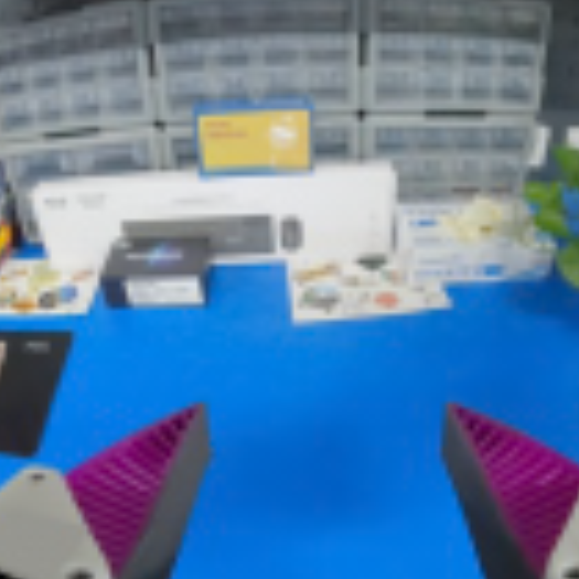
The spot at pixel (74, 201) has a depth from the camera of 65.2 cm.
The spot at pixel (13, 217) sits 75.3 cm from the camera.
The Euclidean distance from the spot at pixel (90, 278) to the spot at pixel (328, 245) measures 36.7 cm.
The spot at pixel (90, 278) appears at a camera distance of 70.4 cm.
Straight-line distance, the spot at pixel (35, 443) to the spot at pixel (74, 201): 35.7 cm.
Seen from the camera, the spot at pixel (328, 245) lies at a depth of 70.5 cm.
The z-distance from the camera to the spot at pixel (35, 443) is 46.1 cm.
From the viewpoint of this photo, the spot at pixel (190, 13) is 55.1 cm away.
